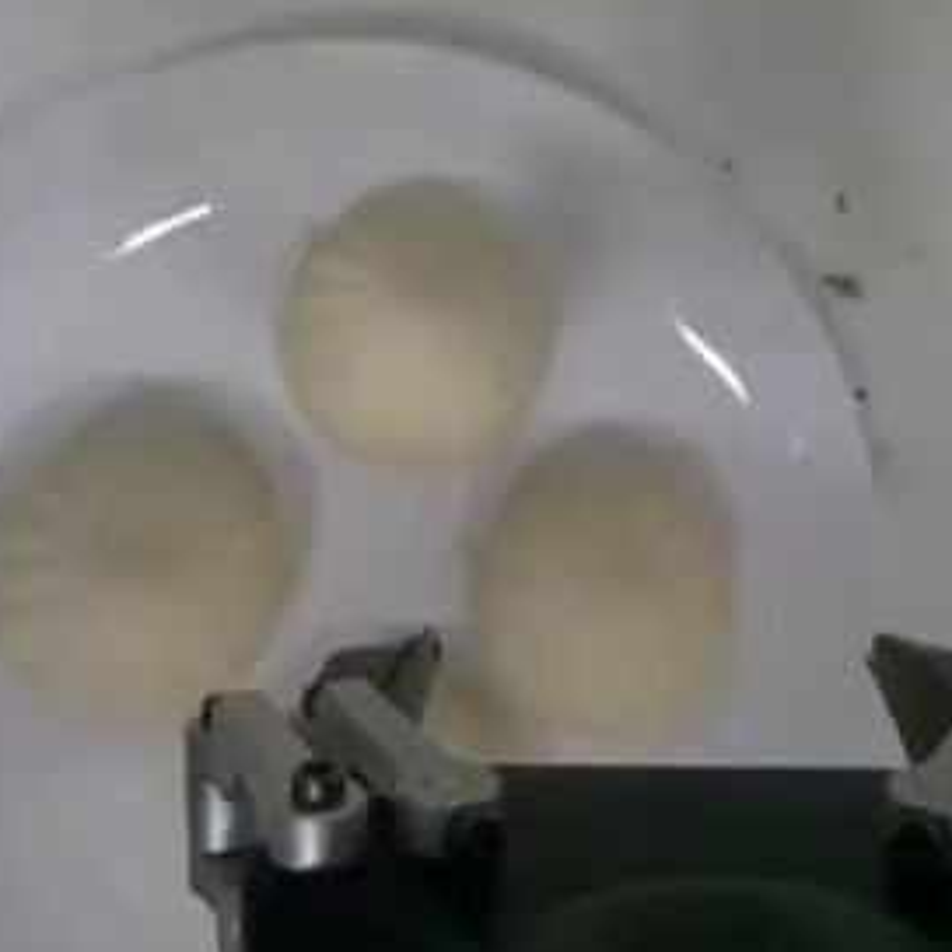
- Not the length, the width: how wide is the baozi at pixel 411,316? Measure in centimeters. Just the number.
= 8.0
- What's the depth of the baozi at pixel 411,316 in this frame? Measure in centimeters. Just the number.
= 33.5
